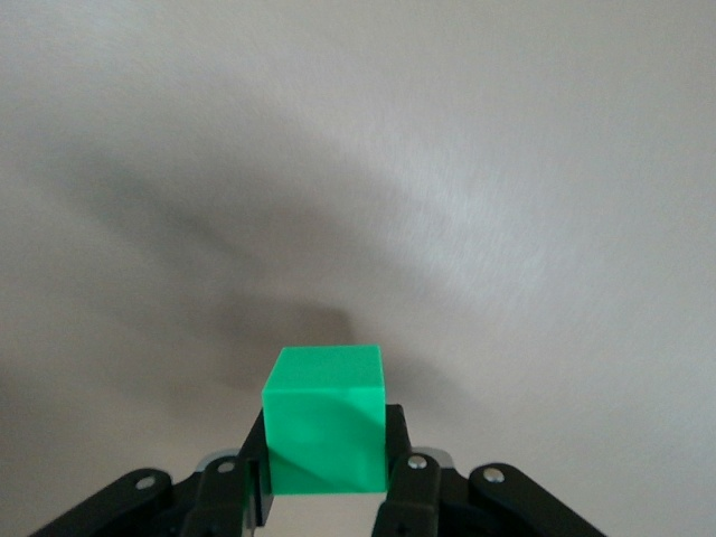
- depth offset the spot at <169, 436> relative to the spot at <335, 33>: 1.1 in.
- the spot at <433, 383> distance to camera: 7.6 in.
- depth of the spot at <441, 472>: 4.6 in.
- depth at the spot at <619, 81>: 6.8 in.
- point-to-point distance the spot at <169, 436>–the spot at <129, 38>: 6.7 in.
- distance from camera to the spot at <129, 38>: 6.7 in.
- the spot at <589, 126> camera range: 6.9 in.
- measured distance the spot at <589, 126> to the spot at <433, 383>: 5.0 in.
